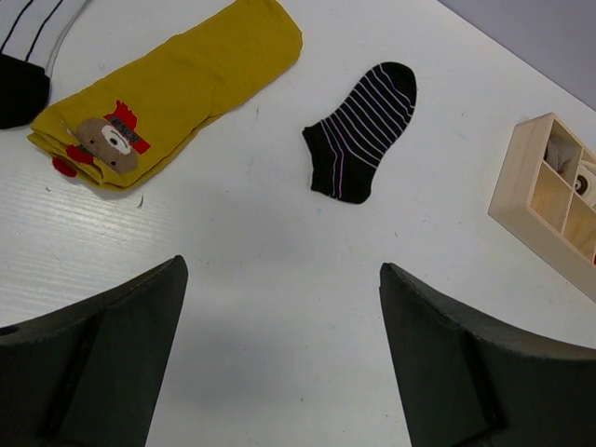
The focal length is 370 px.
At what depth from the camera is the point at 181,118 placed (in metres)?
0.328

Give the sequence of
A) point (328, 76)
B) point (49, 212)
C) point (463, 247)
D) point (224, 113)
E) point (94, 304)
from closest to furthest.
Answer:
point (94, 304) < point (49, 212) < point (224, 113) < point (328, 76) < point (463, 247)

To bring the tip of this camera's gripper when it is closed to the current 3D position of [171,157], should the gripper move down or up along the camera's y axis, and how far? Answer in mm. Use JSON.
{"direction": "up", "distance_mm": 79}

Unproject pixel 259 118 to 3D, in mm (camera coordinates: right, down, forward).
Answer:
(-38, -109, 371)

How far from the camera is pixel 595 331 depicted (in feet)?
1.891

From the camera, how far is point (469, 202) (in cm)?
48.6

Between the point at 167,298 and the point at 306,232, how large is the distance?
10.23 inches

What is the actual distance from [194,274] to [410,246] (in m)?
0.253

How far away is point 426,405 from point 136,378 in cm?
8.2

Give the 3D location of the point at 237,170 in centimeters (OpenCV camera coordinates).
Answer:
(-5.8, -5.4, 35.6)

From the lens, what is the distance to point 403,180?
17.41 inches

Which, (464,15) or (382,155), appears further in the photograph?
(464,15)

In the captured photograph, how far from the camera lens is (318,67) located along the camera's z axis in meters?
0.407

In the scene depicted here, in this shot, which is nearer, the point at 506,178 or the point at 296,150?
the point at 296,150

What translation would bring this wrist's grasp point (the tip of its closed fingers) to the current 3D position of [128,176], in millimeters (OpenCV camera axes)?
(-131, -58, 148)

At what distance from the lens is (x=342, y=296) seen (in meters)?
0.391

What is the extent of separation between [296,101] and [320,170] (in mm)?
79

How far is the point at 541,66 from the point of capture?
567 mm

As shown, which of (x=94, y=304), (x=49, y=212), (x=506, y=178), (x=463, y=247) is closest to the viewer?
(x=94, y=304)

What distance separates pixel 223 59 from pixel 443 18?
1.096 feet

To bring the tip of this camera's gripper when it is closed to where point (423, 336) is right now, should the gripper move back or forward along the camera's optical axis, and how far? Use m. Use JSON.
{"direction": "back", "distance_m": 0.050}

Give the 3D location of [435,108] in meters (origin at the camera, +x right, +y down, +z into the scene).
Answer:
(0.182, -0.154, 0.476)

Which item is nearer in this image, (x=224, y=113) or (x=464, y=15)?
(x=224, y=113)

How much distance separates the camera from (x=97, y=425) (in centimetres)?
8.6

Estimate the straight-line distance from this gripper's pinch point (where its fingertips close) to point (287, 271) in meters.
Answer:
0.220

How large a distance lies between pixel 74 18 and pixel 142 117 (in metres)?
0.101

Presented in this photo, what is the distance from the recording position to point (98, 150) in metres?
0.294
